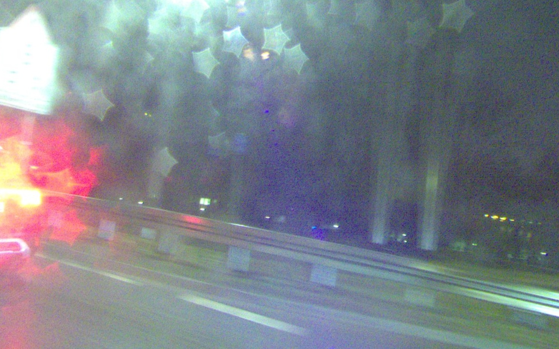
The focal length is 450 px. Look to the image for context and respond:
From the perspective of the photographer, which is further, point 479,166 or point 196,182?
point 196,182

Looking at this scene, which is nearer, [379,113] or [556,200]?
[379,113]

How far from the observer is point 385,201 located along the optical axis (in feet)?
57.9

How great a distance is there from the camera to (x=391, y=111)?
18303mm

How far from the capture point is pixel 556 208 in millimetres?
53275

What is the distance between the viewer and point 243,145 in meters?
13.3

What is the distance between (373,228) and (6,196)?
1464cm

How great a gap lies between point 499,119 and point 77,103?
3043 inches

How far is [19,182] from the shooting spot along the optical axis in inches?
183

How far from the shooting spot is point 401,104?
18212 millimetres

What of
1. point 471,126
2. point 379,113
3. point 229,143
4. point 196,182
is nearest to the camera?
point 229,143

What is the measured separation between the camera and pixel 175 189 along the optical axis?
188 ft

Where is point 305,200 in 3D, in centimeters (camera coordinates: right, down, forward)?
(304, 298, 5347)

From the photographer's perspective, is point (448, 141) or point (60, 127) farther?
point (448, 141)

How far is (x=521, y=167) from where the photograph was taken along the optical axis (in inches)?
2482

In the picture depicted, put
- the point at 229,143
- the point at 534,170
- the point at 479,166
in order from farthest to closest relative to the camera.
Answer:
1. the point at 534,170
2. the point at 479,166
3. the point at 229,143

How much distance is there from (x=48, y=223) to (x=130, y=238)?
13.3 feet

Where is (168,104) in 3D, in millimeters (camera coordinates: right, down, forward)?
(-2211, -1340, 9123)

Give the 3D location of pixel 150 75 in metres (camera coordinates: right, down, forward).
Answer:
(-17.75, -13.11, 62.99)

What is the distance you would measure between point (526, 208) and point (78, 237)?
53.4 m

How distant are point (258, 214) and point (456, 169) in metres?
24.2

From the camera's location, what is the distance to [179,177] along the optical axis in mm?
51868

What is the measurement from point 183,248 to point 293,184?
144ft
